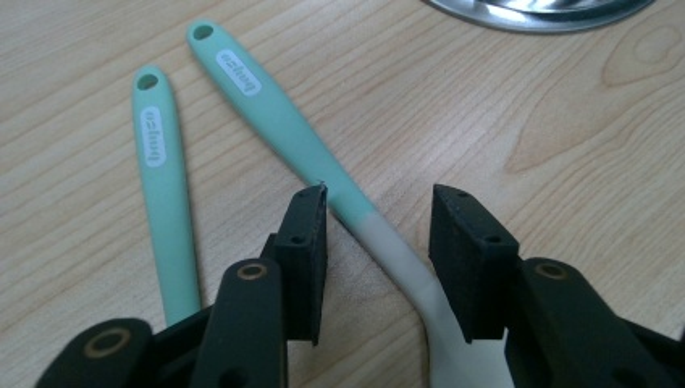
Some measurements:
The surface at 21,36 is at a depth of 14.6 centimeters.
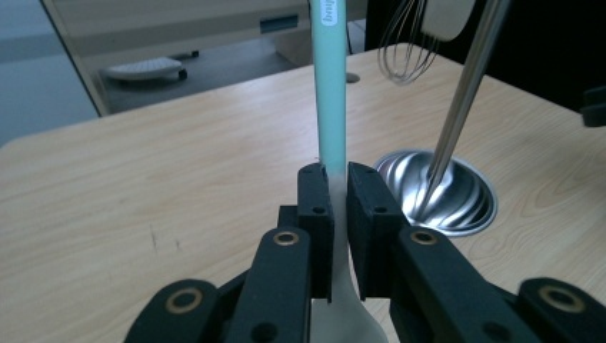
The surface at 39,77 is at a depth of 113.0 centimeters.
